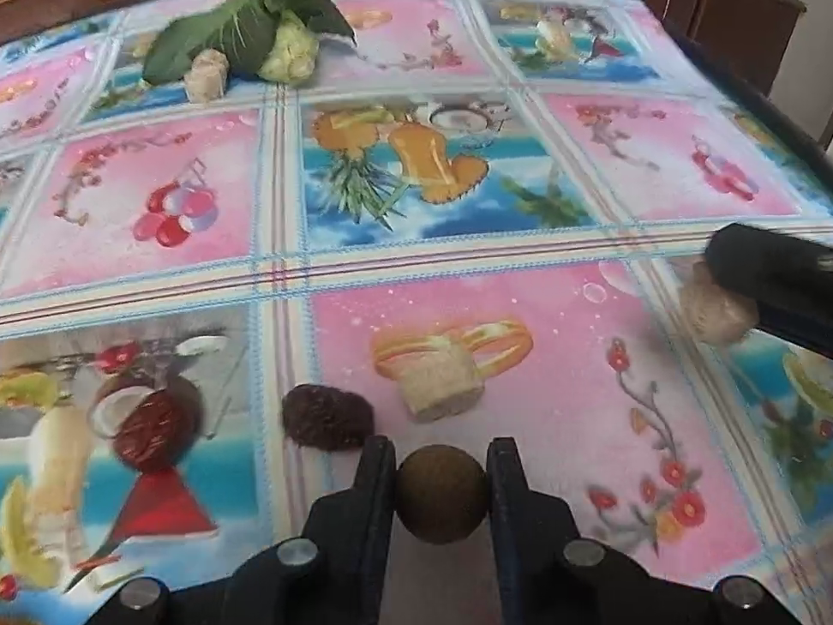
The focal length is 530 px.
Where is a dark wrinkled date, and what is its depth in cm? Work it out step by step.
Position in the image: (326, 416)
Opposite edges: (280, 412), (375, 426)
Size in pixels = sqrt((375 - 280)**2 + (426 - 412)**2) = 96 px
Physical size ~ 2.8 cm
Depth = focal length * physical size / size in pixels = 530 * 2.8 / 96 = 15.5 cm
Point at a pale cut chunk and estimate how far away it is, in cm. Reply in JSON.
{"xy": [442, 384], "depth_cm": 15.9}
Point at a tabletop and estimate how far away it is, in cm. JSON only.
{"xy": [661, 183], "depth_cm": 25.0}
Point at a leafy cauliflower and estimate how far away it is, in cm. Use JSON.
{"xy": [275, 33], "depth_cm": 25.9}
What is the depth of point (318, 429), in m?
0.14
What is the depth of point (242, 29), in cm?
26.0
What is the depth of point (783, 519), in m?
0.14
